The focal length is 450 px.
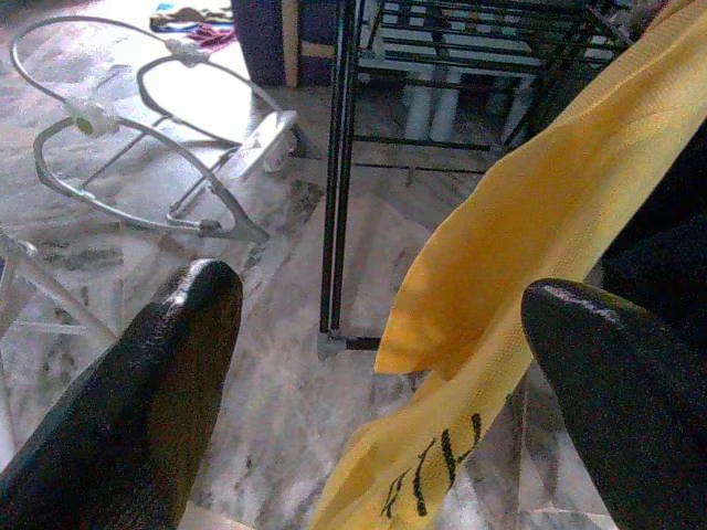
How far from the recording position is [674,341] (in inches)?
2.63

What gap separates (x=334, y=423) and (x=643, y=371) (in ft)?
2.462

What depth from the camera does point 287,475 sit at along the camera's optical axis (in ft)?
2.316

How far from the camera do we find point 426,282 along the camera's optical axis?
0.788ft

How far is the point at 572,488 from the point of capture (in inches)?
28.78

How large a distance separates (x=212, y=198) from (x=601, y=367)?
1071mm

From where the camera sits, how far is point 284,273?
0.949 m

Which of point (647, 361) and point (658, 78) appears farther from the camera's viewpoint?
point (658, 78)

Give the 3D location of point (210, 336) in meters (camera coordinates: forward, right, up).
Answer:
(0.082, -0.026, -0.013)

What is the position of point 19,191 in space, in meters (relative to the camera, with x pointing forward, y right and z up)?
(1.060, -0.798, 0.176)

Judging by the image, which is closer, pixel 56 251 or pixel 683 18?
pixel 683 18

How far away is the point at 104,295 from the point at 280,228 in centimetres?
38.3

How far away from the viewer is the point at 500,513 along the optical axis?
697 mm

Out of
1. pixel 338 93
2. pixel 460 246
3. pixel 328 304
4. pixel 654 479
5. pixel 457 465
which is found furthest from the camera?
pixel 328 304

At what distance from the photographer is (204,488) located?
681 mm

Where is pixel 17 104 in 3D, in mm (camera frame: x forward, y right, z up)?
(1283, -972, 464)

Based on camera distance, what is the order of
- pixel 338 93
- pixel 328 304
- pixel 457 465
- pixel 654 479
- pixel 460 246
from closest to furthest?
pixel 654 479
pixel 457 465
pixel 460 246
pixel 338 93
pixel 328 304

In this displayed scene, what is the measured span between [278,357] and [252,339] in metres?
0.063

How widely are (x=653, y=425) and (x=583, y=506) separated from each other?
0.815 m

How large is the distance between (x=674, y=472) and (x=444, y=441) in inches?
3.38

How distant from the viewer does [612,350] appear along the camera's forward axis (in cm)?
7.1

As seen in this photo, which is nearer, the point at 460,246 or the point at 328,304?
the point at 460,246

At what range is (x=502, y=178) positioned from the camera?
184mm
